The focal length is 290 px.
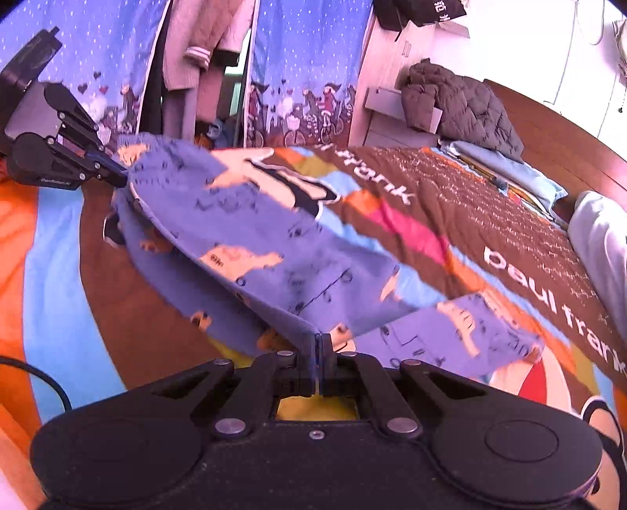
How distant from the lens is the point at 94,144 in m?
0.213

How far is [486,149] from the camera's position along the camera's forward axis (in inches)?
47.26

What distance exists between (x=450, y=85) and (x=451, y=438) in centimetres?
160.7

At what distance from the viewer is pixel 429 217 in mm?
514

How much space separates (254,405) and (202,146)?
3.914ft

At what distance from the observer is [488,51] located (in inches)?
48.76

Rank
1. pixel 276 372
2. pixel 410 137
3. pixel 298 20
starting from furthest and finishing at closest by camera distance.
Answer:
pixel 410 137, pixel 298 20, pixel 276 372

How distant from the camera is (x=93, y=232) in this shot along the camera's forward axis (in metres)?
0.233

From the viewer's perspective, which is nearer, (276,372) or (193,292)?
(276,372)

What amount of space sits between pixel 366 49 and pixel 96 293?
1.509 meters

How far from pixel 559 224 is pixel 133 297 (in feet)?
4.758

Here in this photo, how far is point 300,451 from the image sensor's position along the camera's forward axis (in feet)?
0.159

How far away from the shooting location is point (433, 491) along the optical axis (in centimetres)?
3.6

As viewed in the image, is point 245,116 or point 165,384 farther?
point 245,116

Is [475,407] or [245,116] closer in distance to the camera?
[475,407]

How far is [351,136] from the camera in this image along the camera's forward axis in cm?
147.5

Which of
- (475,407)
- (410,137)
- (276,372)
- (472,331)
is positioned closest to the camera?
(475,407)

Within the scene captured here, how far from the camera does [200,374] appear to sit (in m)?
0.077

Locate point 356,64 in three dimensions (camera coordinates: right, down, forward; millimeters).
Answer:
(166, -888, 1031)

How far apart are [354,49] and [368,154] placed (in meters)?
0.707

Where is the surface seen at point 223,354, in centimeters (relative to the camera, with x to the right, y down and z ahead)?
(-6.5, 5.9, 19.0)

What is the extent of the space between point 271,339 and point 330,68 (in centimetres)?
114.9

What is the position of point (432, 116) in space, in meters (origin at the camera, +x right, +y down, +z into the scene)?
(0.539, -0.718, 1.165)
